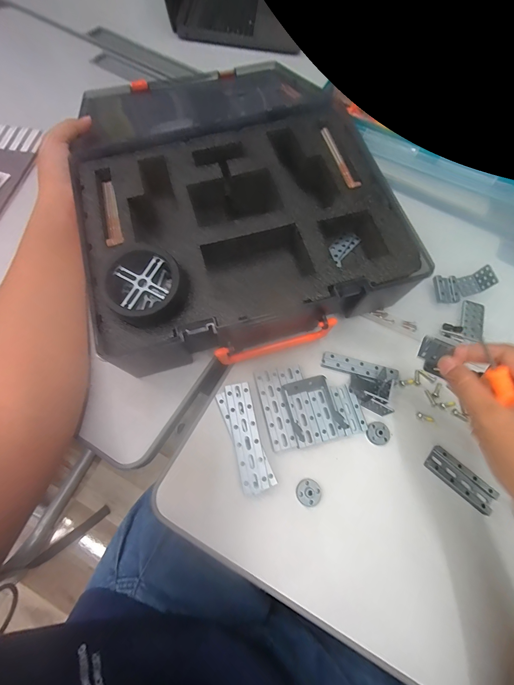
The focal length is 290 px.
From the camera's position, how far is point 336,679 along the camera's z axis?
1.081ft

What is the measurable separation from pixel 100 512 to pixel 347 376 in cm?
78.2

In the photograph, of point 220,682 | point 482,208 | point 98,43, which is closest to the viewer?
point 220,682

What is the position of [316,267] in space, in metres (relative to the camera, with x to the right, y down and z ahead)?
(0.055, -0.069, 0.271)

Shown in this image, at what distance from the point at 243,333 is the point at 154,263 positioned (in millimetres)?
101

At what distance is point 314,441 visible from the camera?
0.279 meters

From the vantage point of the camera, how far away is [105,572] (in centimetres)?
37.9

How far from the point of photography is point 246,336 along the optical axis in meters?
0.289

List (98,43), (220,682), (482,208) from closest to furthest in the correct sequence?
(220,682) < (482,208) < (98,43)

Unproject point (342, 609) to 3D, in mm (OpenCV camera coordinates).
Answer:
(71, 222, 244)

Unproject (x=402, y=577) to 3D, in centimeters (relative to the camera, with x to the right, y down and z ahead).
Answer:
(12.5, 20.2, 25.3)

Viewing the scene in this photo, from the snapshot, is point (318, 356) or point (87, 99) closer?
point (318, 356)

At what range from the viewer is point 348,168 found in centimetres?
31.2

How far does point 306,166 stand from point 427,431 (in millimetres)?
299

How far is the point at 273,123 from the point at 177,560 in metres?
0.527

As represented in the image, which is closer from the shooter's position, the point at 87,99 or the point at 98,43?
the point at 87,99

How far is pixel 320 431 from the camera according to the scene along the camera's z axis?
283 mm

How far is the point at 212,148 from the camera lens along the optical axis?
1.044 feet

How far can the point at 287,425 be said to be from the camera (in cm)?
28.3

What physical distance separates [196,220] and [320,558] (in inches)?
12.79

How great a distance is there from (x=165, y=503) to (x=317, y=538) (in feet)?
0.449

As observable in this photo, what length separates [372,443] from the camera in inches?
11.29

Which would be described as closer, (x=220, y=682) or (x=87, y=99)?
(x=220, y=682)
